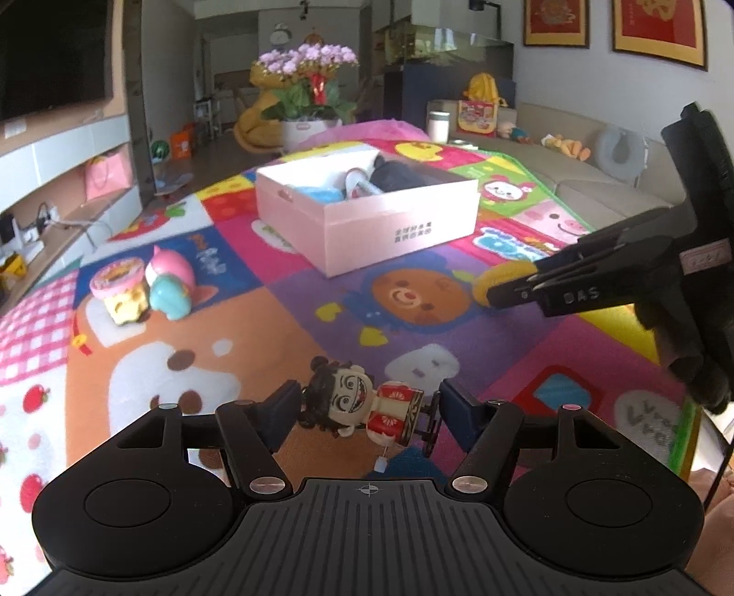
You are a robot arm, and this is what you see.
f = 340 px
Tell me how far it is between the cartoon play mat at x=257, y=329 and the small grinning doll figurine at x=362, y=408. Give it in cm. Reply in plain English. About 14.6cm apart.
Taking the small grinning doll figurine at x=362, y=408 as the closer one, how much farther is the doughnut-topped toy at x=117, y=289 in cm? Reply in plain English. Around 9.4cm deeper.
Tell me: the spot at pixel x=192, y=53 or the pink-and-teal toy at x=168, y=289, which is nearer the camera? Reply in plain English. Looks like the pink-and-teal toy at x=168, y=289.
Given the spot at pixel x=154, y=161 and the cartoon play mat at x=257, y=329, return the one closer to the camera. Reply in plain English. Should be the cartoon play mat at x=257, y=329.
Order the spot at pixel x=368, y=262 and the spot at pixel x=452, y=15 by distance to the camera: which is closest? Reply in plain English. The spot at pixel x=368, y=262 is nearer.
